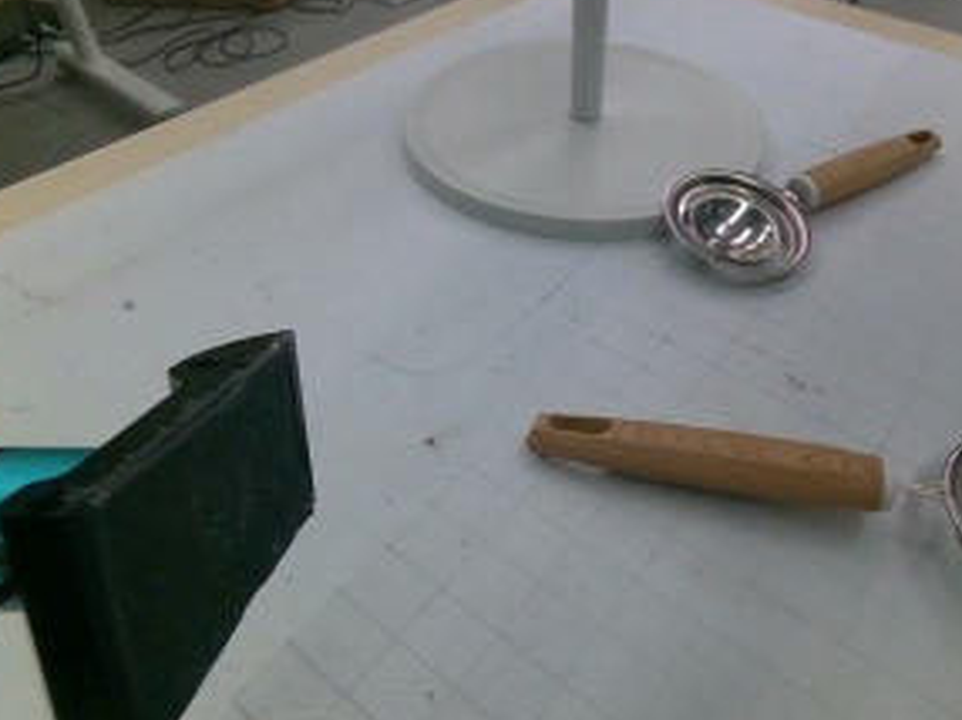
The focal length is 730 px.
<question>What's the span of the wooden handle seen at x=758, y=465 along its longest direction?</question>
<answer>116 millimeters.</answer>
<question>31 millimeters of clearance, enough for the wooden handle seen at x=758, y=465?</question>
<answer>Yes.</answer>
